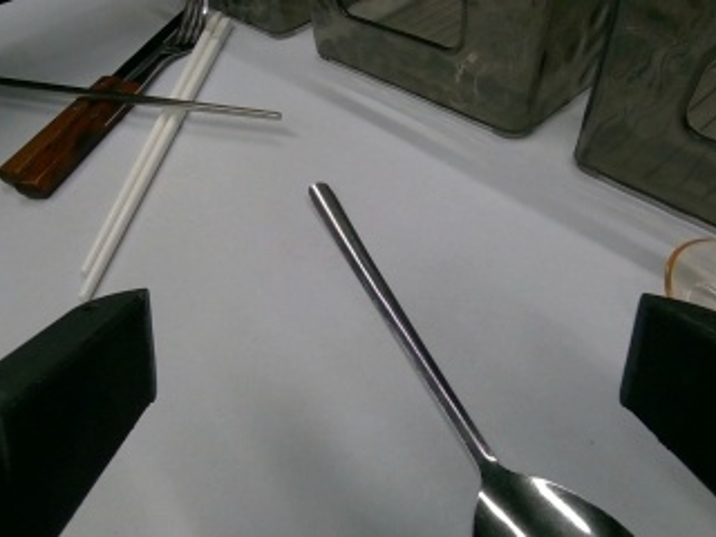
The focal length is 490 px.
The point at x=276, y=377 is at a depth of 15.6 centimeters.
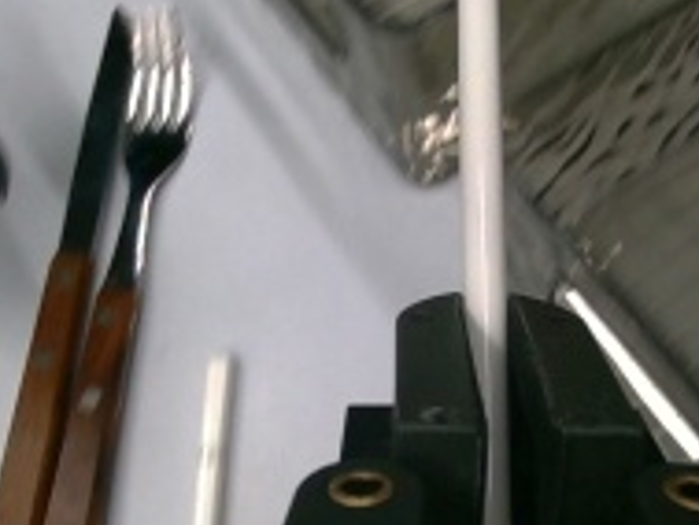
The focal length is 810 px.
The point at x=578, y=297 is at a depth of 18.0 centimeters.
